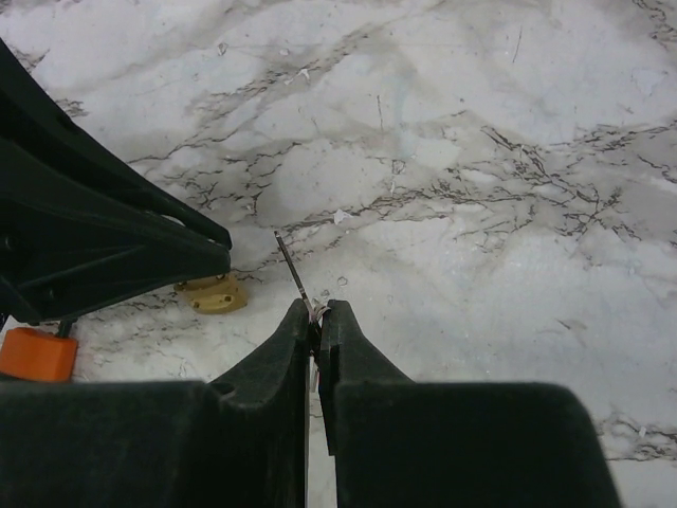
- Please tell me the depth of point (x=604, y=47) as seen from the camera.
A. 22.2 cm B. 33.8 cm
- A
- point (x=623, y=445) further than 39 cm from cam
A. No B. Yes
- A
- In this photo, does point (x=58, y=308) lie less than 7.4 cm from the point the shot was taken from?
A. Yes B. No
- B
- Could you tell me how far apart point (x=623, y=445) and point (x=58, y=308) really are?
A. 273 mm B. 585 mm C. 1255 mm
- A
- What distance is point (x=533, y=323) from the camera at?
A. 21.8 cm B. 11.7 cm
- A
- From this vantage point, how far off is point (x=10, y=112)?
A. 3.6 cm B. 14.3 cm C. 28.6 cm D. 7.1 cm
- B
